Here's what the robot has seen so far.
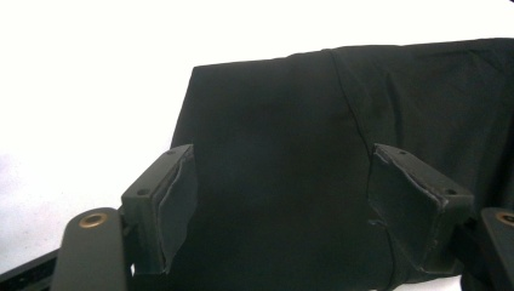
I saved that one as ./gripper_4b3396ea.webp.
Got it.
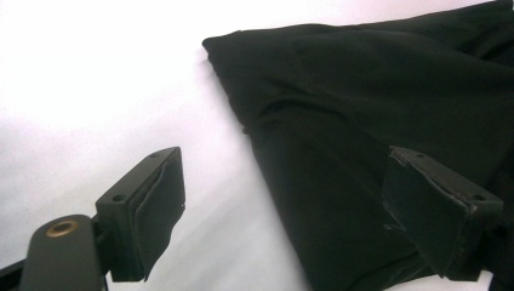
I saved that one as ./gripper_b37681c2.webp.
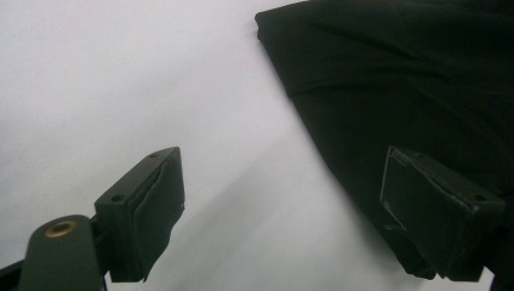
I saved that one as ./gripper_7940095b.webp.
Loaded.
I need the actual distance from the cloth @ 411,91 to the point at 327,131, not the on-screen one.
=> Around 6.6 cm
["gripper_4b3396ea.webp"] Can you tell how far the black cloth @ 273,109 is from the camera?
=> Around 19.5 cm
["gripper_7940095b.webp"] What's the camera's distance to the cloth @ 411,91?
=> Around 17.5 cm
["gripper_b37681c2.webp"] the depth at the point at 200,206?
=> Around 15.0 cm
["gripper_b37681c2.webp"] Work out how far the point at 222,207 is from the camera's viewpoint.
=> Around 15.1 cm
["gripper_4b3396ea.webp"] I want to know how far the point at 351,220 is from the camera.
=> Around 16.2 cm
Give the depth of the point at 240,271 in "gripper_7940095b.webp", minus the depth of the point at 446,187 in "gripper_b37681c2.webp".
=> 6.0 cm
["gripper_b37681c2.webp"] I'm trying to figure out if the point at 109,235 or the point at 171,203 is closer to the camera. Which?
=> The point at 109,235
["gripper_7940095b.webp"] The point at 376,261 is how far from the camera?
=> Around 13.9 cm
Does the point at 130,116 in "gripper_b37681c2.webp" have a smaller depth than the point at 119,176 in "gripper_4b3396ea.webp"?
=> Nope
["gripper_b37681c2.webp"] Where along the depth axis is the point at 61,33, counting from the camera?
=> Around 19.6 cm
